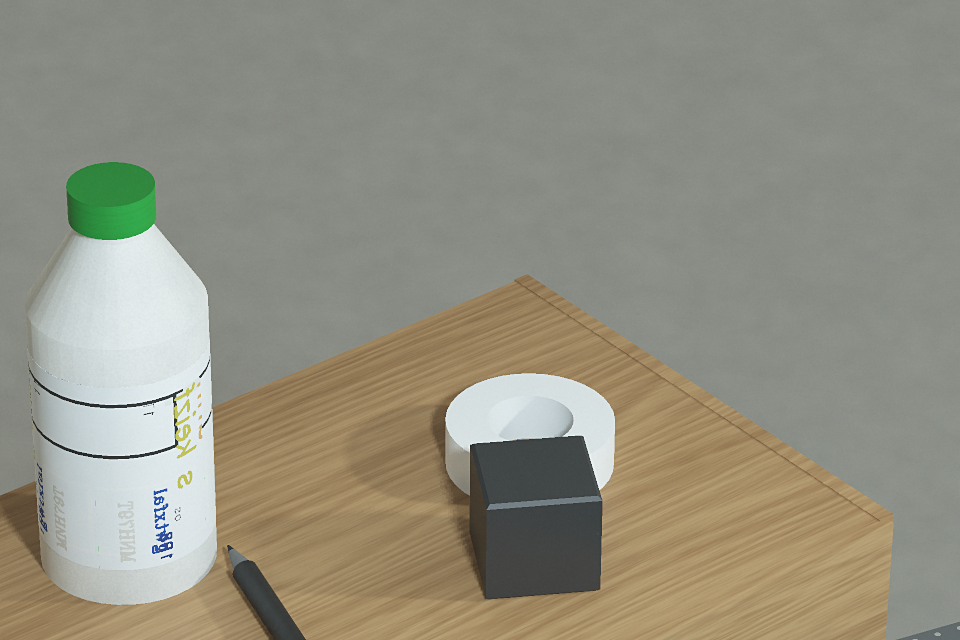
true width of the bottle at (121, 400) = 0.06 metres
est. length of the bottle at (121, 400) = 0.16 metres
camera range to the bottle at (121, 400) = 1.40 metres
